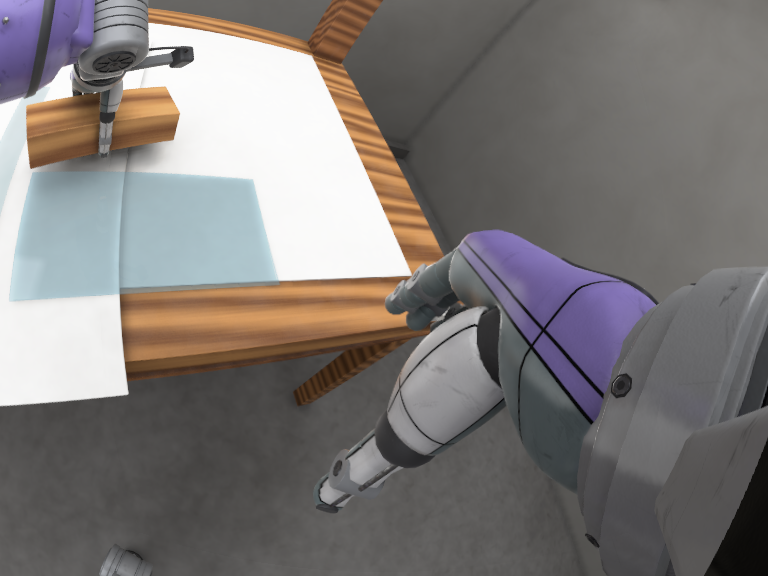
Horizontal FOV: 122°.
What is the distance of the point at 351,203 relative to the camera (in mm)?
655

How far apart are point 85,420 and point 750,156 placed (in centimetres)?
251.0

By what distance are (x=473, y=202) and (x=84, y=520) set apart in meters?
2.251

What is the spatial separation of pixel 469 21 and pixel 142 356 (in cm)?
213.8

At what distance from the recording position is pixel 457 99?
2.031 metres

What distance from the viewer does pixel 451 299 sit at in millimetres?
201

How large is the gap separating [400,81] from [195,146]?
173.5 cm

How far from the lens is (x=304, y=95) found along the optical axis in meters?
0.773

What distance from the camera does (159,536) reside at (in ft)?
2.310

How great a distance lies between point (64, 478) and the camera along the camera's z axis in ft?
2.040

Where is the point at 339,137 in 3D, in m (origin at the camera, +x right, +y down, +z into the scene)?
(-0.099, -0.334, 0.752)

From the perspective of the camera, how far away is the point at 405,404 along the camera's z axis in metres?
0.098

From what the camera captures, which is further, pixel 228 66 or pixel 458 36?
pixel 458 36

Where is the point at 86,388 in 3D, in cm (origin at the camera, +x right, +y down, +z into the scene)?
(-30.4, 10.3, 27.2)

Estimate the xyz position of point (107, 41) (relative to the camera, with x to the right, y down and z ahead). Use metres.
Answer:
(-0.217, -0.193, 0.177)

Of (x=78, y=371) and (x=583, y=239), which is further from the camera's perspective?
(x=583, y=239)

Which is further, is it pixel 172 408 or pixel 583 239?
pixel 583 239

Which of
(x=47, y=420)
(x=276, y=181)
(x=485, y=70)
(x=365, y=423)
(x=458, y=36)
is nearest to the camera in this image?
(x=276, y=181)

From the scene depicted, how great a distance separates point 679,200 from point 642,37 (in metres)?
0.816

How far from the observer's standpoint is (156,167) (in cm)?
45.3

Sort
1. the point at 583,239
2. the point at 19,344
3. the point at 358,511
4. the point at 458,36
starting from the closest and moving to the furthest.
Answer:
the point at 19,344, the point at 358,511, the point at 583,239, the point at 458,36

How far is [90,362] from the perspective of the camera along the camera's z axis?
0.287m

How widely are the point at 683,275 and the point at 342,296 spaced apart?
1452 millimetres
